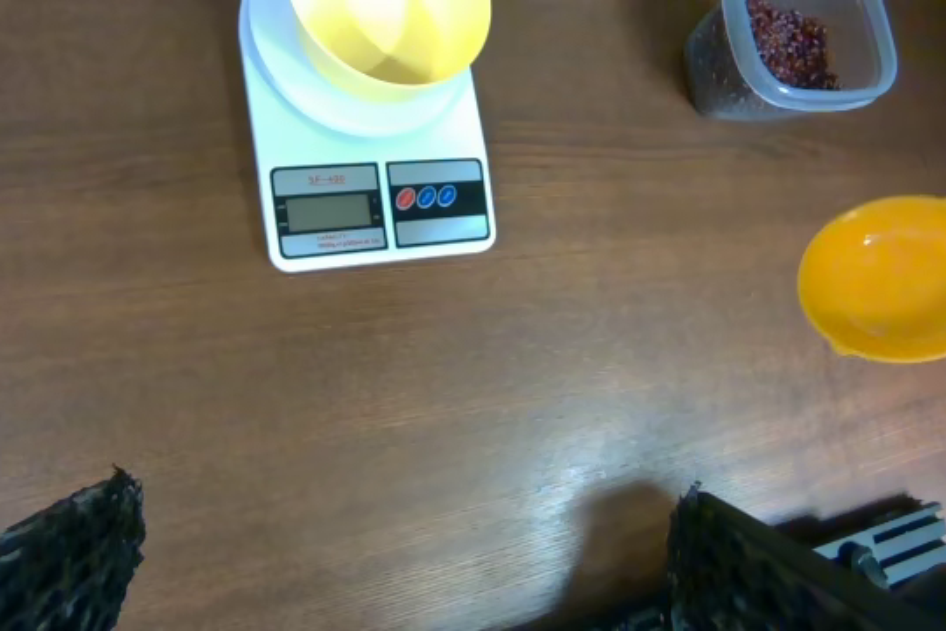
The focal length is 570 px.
1. What is the two-direction offset between the gripper axis and the empty pale-yellow bowl at x=388, y=35? Roughly is fine.
Left: 0.02 meters and up: 0.07 meters.
2. How much should the claw move across and up or down to aim at the white scale at x=363, y=149? Roughly is fine.
Left: 0.03 meters and up: 0.01 meters.
3. What's the forward offset of the yellow scoop at x=892, y=277 from the fingertips along the tool axis? Roughly is fine.
0.14 meters.
4. how much further does the gripper need to advance to be level with the white scale at x=363, y=149
Roughly is fine.
0.30 meters.
5. Lateral shift needed to align the end effector with the yellow scoop at x=892, y=277? Roughly is fine.
Right: 0.19 meters.
